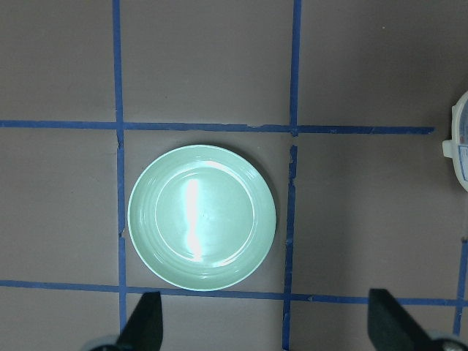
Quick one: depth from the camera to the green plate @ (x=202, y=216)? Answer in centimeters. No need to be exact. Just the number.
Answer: 48
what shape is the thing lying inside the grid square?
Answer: round
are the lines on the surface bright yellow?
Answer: no, they're dark blue
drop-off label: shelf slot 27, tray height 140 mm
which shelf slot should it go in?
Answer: it should go in shelf slot 27.
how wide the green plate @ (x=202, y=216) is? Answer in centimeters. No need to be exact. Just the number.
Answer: 21
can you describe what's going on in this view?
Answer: a pale green dish sits on a grey surface marked with a grid of dark blue lines. part of a white object pokes in at the right edge, and dark gripper fingers show along the bottom.
